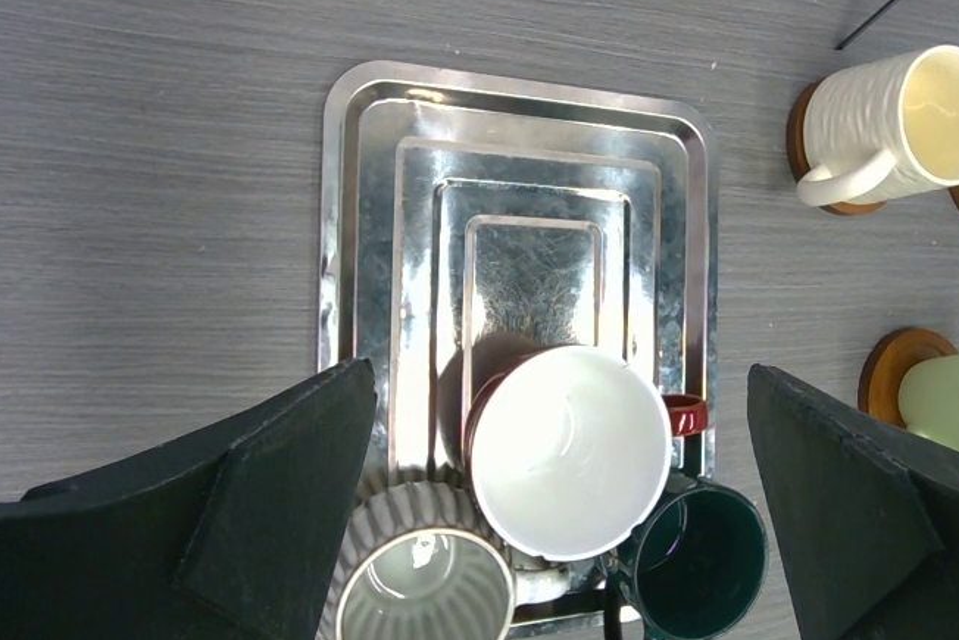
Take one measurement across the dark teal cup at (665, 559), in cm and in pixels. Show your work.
Actual size ≈ 9.5 cm
Edge pixels: (603, 559), (767, 559)
Apparent size = 767 - 603 = 164 px
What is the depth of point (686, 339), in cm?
44.6
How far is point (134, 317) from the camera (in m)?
0.334
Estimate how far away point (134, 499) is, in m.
0.069
